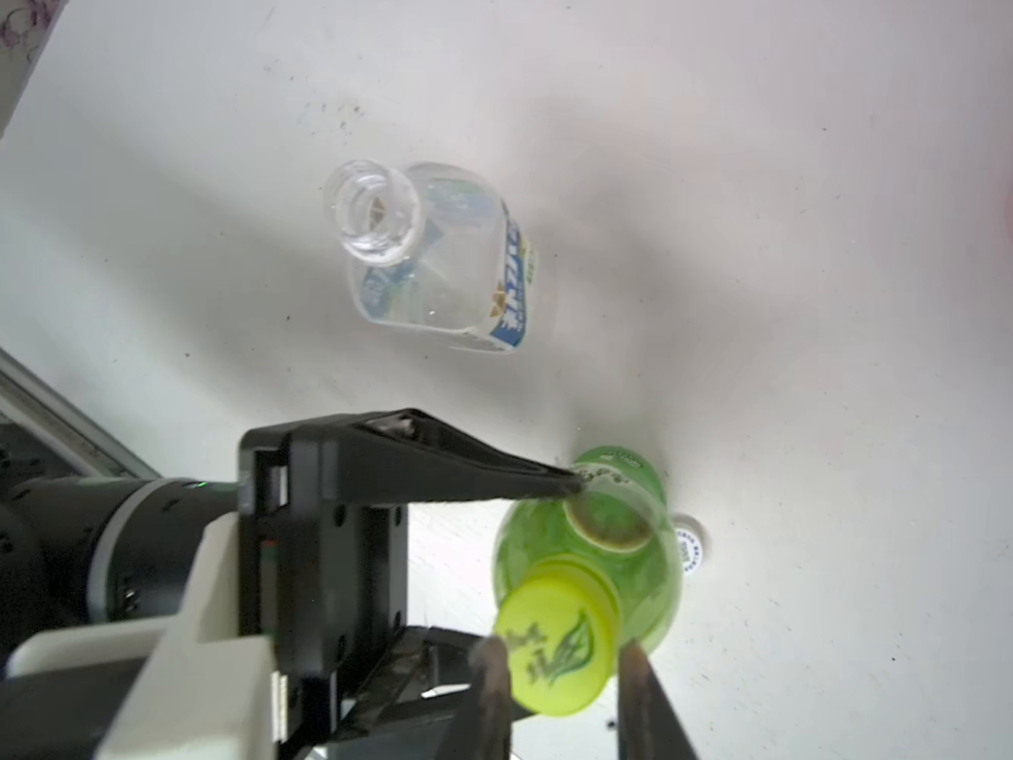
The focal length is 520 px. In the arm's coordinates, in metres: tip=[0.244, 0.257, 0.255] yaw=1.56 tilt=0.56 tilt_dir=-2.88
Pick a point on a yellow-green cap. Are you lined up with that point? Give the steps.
Yellow-green cap: at (557, 625)
Where the gripper would land: (573, 630)
Gap right in the image ≈ -0.003 m
Gap up in the image ≈ 0.001 m
Image right, in the arm's axes = (cos(yaw), sin(yaw)) = (cos(1.56), sin(1.56)) = (0.011, 1.000)
Image up, in the arm's axes = (-sin(yaw), cos(yaw)) = (-1.000, 0.011)
Move = gap right × image right + gap up × image up = -0.003 × (0.011, 1.000) + 0.001 × (-1.000, 0.011) = (-0.001, -0.003) m
Target = tip + move = (0.244, 0.257) + (-0.001, -0.003) = (0.243, 0.254) m
Length of the move = √((-0.001)² + (-0.003)²) = 0.003 m
Lined up (within 0.02 m)? 0.003 < 0.02, so yes
